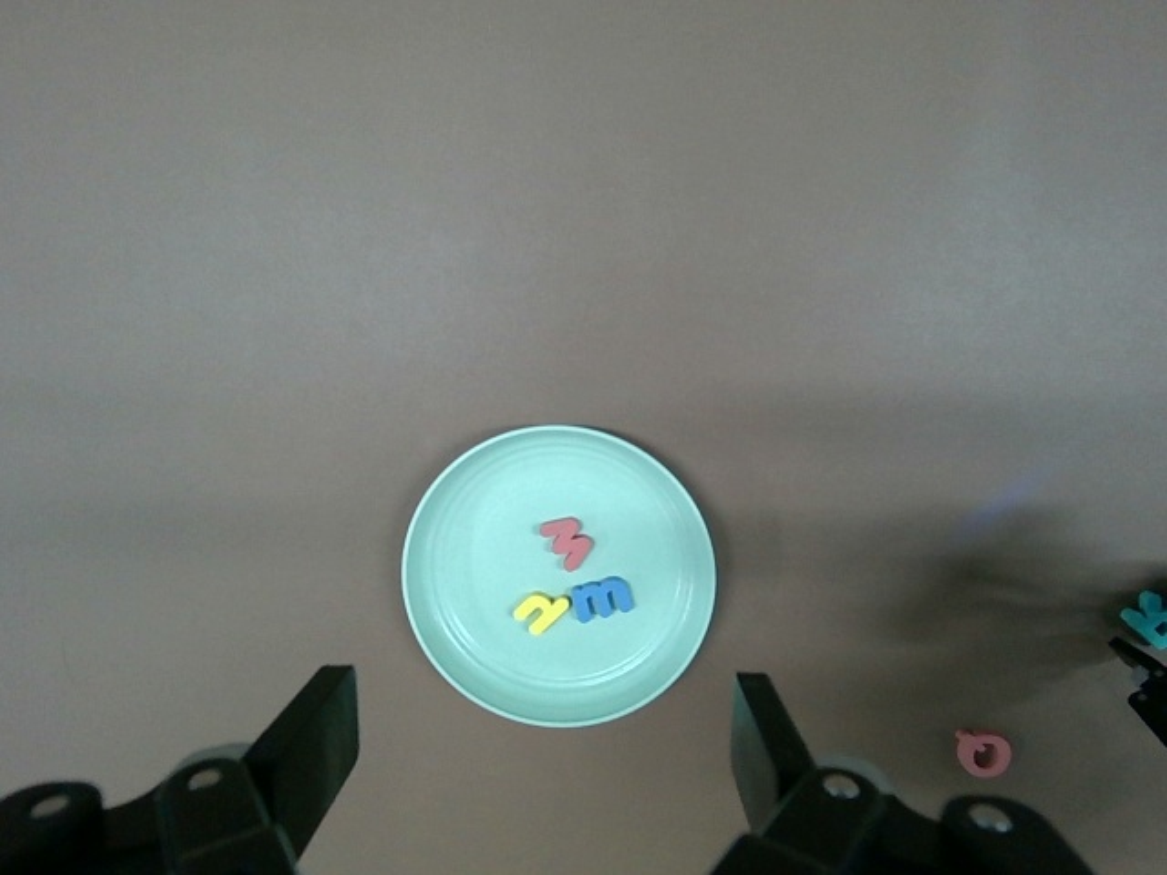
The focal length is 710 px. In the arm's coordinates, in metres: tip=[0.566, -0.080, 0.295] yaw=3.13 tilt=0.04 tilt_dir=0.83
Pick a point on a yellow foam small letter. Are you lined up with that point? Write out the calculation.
Yellow foam small letter: at (553, 609)
Spot straight below the gripper: (585, 487)
Offset right in the picture ≈ -0.023 m
Offset up in the picture ≈ -0.081 m
Picture right, in the arm's axes = (cos(yaw), sin(yaw)) = (cos(3.13), sin(3.13)) = (-1.000, 0.012)
Picture up, in the arm's axes = (-sin(yaw), cos(yaw)) = (-0.012, -1.000)
Move = offset right × picture right + offset up × picture up = -0.023 × (-1.000, 0.012) + (-0.081) × (-0.012, -1.000) = (0.024, 0.081) m
New position = tip + move = (0.566, -0.080) + (0.024, 0.081) = (0.590, 0.001) m
Length of the move = √(0.024² + 0.081²) = 0.084 m
Lined up (within 0.02 m)? 0.084 ≥ 0.02, so no
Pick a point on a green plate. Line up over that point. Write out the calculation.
Green plate: at (476, 556)
Spot straight below the gripper: (585, 487)
Offset right in the picture ≈ -0.073 m
Offset up in the picture ≈ -0.046 m
Picture right, in the arm's axes = (cos(yaw), sin(yaw)) = (cos(3.13), sin(3.13)) = (-1.000, 0.012)
Picture up, in the arm's axes = (-sin(yaw), cos(yaw)) = (-0.012, -1.000)
Move = offset right × picture right + offset up × picture up = -0.073 × (-1.000, 0.012) + (-0.046) × (-0.012, -1.000) = (0.074, 0.045) m
New position = tip + move = (0.566, -0.080) + (0.074, 0.045) = (0.640, -0.035) m
Length of the move = √(0.074² + 0.045²) = 0.087 m
Lined up before moving (within 0.02 m)? 0.087 ≥ 0.02, so no
